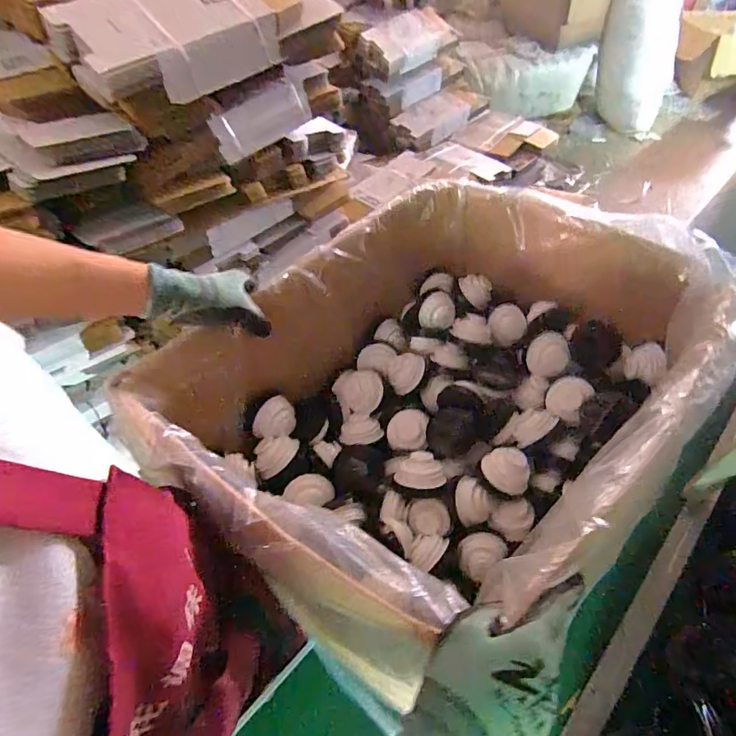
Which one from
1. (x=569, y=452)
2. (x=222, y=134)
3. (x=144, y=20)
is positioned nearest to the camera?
(x=569, y=452)

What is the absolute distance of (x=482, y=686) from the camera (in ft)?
0.795

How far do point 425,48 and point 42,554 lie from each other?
2556 millimetres

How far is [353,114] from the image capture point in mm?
2373

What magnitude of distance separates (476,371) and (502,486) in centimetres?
20.9

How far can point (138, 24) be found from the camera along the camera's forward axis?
0.995m

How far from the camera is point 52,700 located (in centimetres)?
20.4

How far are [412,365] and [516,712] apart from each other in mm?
572

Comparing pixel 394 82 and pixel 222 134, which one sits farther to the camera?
pixel 394 82

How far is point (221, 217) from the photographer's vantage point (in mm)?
1233

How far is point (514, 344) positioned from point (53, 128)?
935mm

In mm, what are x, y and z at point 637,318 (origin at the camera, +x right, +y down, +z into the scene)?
(410, -72, 661)

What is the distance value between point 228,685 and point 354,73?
2357 millimetres

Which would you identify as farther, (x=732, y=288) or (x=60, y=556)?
(x=732, y=288)

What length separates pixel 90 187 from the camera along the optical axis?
102.3cm

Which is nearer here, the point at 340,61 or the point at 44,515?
the point at 44,515

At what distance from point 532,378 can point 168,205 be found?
871 millimetres

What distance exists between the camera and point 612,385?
669mm

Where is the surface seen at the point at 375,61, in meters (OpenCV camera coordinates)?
(0.064, -1.285, 2.156)

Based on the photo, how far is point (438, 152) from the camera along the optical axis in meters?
2.234

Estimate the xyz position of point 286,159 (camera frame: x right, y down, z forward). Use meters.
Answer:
(-0.186, -0.514, 1.282)

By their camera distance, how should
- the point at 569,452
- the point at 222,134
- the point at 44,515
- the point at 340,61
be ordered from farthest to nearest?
the point at 340,61 → the point at 222,134 → the point at 569,452 → the point at 44,515

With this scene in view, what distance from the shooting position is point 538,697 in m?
0.243
